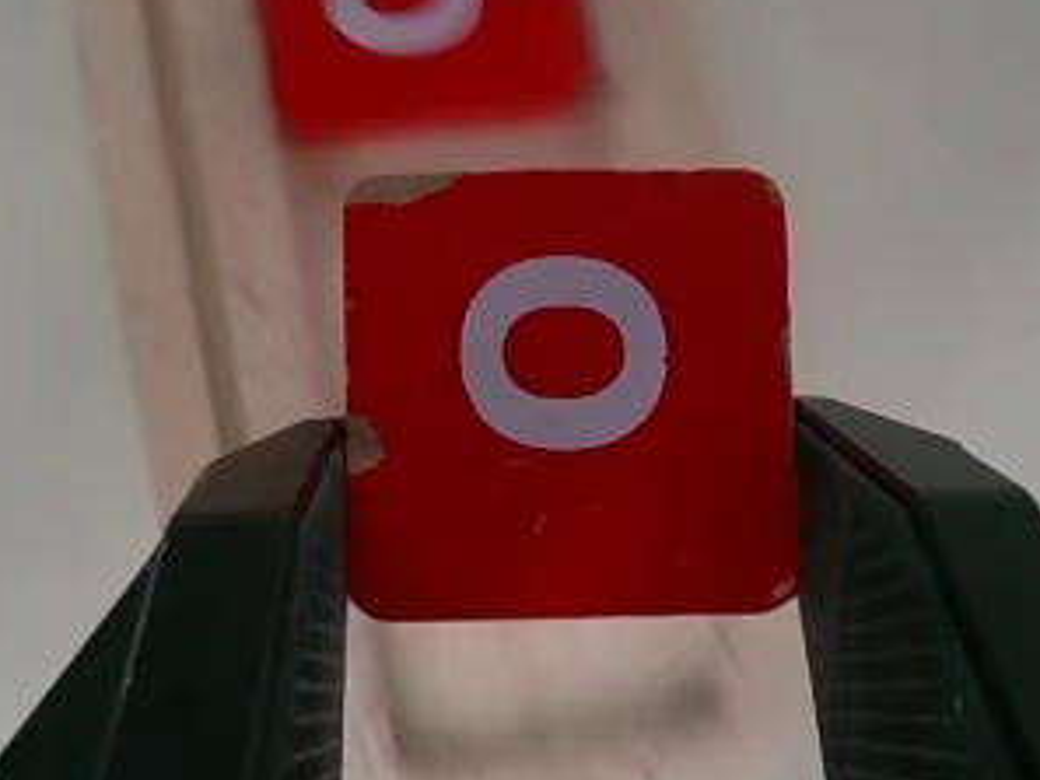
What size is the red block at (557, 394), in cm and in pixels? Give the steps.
Real span ≈ 3.1 cm
Endpoints: (348, 398), (789, 390)
Span in pixels = √((789 - 348)² + (398 - 390)²) = 441 px
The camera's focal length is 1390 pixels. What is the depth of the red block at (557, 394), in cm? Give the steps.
Distance = focal length × real span / span in pixels = 1390 × 3.1 / 441 = 9.8 cm
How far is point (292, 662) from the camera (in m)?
0.069
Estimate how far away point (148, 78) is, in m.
0.137
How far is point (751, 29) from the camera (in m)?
0.142
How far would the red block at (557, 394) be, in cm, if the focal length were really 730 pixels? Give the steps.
Distance = focal length × real span / span in pixels = 730 × 3.1 / 441 = 5.1 cm
